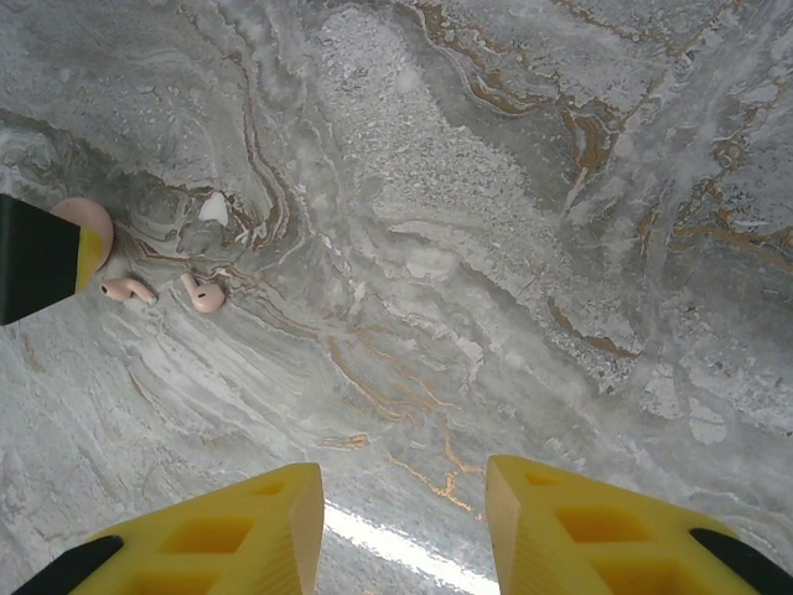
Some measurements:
<question>To widen the gripper's gap from the small white scrap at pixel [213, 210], is a move to the left or to the right needed?</question>
<answer>right</answer>
<question>Moving 400 mm along the pointing direction, do the gripper's fingertips overshoot the pale pink earbud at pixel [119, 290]? Reply YES or NO.</question>
<answer>YES.</answer>
<question>Is the pale pink earbud currently left of the gripper? Reply YES or NO.</question>
<answer>YES.</answer>
